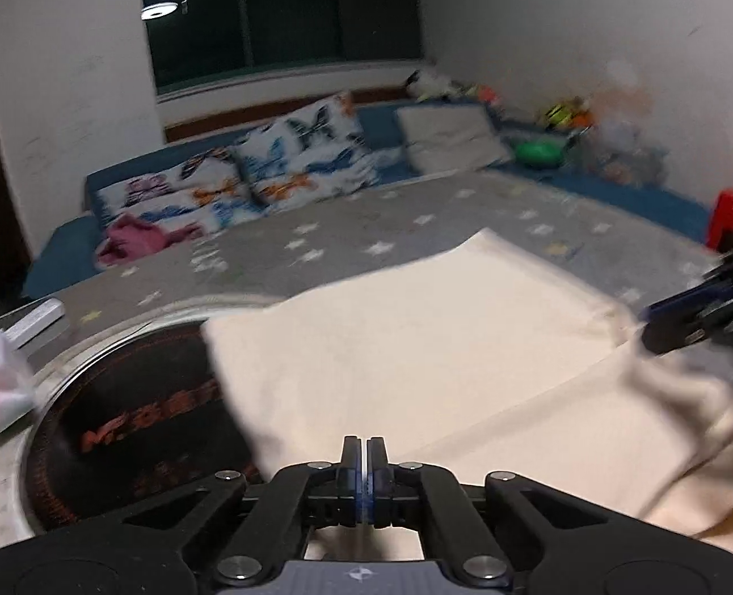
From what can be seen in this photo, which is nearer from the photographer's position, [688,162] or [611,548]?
[611,548]

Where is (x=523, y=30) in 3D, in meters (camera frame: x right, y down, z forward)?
(0.972, -1.707, 2.133)

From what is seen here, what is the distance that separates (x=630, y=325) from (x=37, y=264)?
55.69 inches

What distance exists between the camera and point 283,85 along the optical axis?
91.01 inches

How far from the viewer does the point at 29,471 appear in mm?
206

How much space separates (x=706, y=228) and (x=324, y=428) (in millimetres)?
1910

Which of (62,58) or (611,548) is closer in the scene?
(611,548)

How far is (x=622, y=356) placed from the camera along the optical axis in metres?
0.23

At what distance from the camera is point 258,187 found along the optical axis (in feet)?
5.82

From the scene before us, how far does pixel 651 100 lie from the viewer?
163.9 centimetres

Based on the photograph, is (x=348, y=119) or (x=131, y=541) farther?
(x=348, y=119)

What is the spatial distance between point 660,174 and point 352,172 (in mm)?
1580

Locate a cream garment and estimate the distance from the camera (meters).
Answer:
(417,354), 0.277 meters

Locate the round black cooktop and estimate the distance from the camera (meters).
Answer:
[133, 428], 0.244 meters

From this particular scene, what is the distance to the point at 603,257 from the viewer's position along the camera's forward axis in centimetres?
39.6

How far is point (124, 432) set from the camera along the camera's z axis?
24.1 centimetres

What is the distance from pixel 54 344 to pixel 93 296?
0.328 ft

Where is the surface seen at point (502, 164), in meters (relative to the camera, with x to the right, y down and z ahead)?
(0.724, -0.731, 2.113)

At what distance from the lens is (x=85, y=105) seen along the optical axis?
4.732 ft
